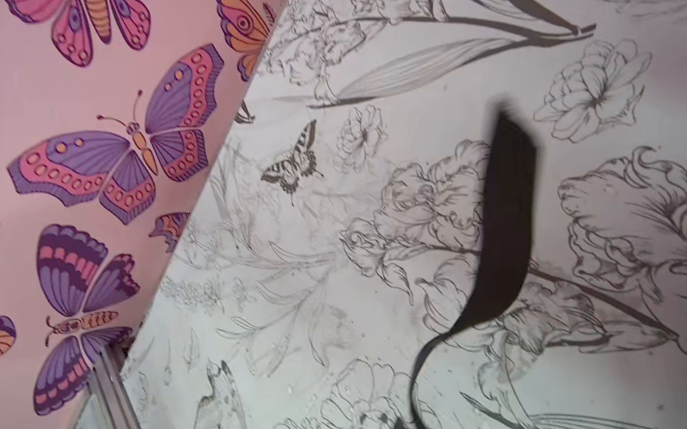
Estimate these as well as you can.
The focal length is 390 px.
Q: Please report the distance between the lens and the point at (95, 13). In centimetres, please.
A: approximately 40.7 centimetres
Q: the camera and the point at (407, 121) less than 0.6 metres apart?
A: yes
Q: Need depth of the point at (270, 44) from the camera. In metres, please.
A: approximately 0.493 metres
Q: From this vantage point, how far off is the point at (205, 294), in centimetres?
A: approximately 46.3 centimetres
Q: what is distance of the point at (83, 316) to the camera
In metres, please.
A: approximately 0.533 metres
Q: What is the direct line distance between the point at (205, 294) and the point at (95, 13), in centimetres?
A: approximately 32.7 centimetres
